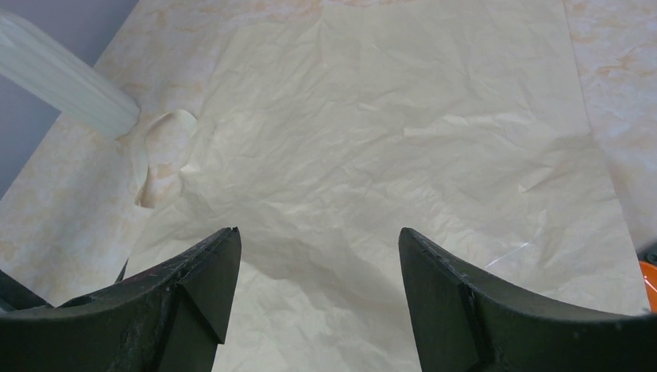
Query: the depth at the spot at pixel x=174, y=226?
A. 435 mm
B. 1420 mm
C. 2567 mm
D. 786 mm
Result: A
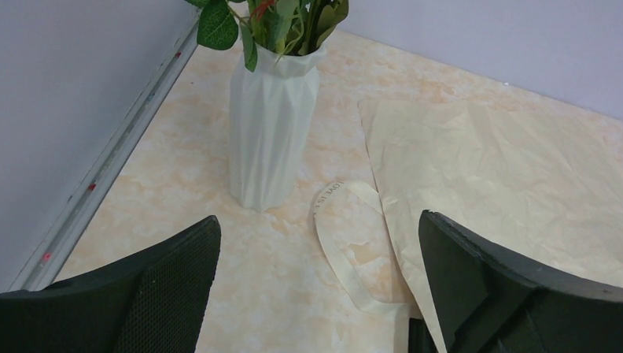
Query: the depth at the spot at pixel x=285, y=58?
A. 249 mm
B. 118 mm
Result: A
